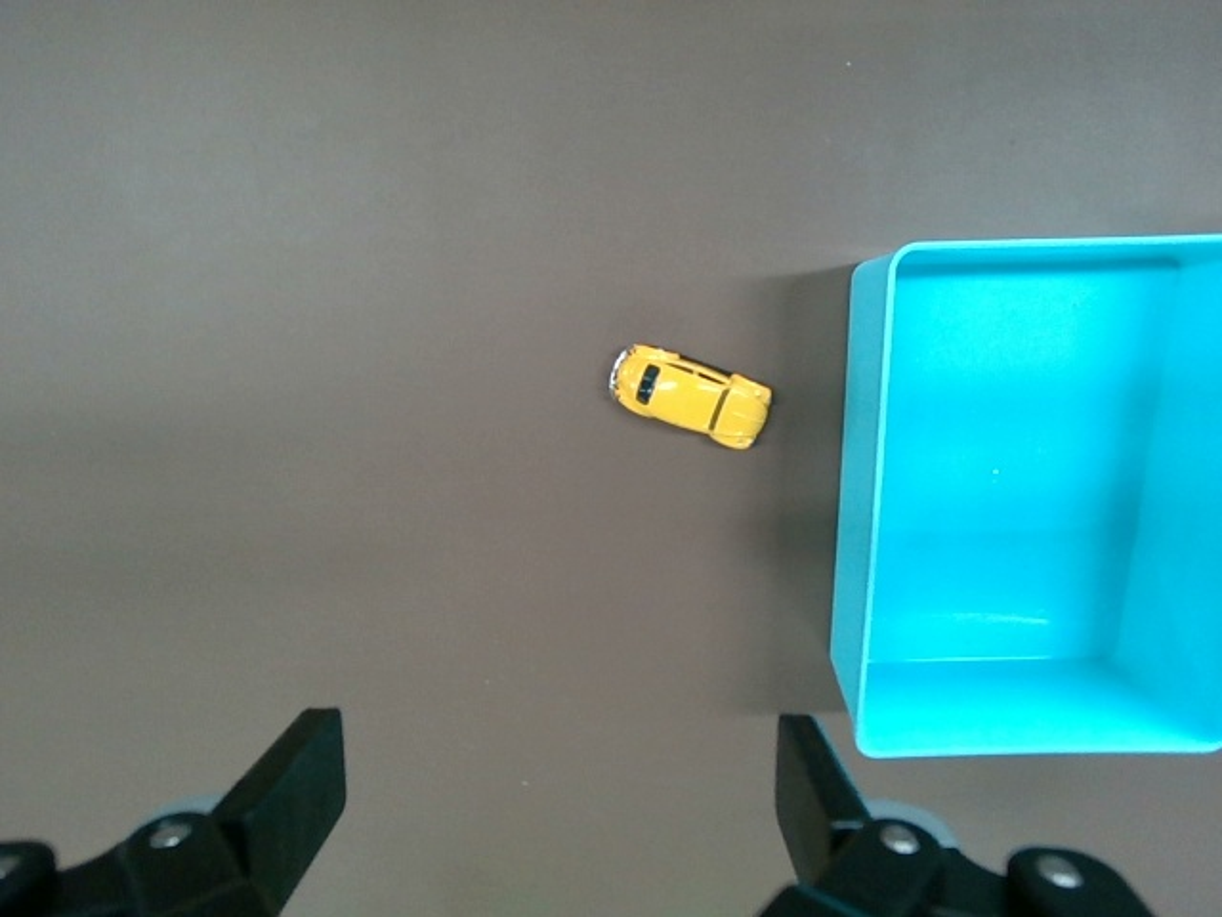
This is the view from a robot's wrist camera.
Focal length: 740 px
The true length of the car near (x=684, y=392), not its pixel size, is 108 millimetres.
The estimated depth of the turquoise plastic bin near (x=1028, y=606) from the camera is 554 millimetres.
The span of the car near (x=684, y=392) from edge to edge is 43 millimetres.
